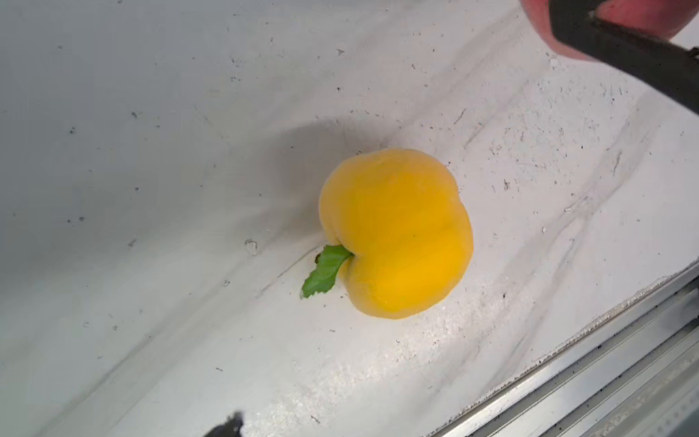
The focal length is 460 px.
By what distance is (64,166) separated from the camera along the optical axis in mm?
238

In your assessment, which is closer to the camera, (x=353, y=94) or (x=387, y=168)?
(x=387, y=168)

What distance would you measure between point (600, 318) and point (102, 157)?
32.5 cm

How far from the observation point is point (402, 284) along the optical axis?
21.0cm

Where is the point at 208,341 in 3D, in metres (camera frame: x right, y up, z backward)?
(-0.065, -0.056, -0.255)

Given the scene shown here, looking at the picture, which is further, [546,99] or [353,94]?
[546,99]

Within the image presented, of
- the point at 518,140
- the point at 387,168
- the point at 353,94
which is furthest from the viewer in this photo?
the point at 518,140

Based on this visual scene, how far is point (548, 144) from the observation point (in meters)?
0.30

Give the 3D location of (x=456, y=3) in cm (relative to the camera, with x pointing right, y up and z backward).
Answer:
(7.0, 13.1, -28.3)

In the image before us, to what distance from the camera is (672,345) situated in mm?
342

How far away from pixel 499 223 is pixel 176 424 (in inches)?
8.03

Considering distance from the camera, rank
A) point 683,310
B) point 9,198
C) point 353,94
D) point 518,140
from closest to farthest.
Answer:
point 9,198 → point 353,94 → point 518,140 → point 683,310

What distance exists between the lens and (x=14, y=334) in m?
0.24

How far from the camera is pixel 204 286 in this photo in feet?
0.83

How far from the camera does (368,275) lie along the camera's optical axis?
0.21 meters

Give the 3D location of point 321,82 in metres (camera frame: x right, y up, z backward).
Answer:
(-0.013, 0.072, -0.264)

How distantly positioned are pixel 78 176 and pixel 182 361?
93 mm

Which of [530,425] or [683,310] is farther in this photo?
[683,310]

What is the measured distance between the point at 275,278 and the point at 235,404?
2.38 inches

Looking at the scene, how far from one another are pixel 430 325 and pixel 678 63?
8.15 inches

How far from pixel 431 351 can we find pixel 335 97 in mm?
154

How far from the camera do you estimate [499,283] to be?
0.30 m

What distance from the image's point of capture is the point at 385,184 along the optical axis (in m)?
0.20
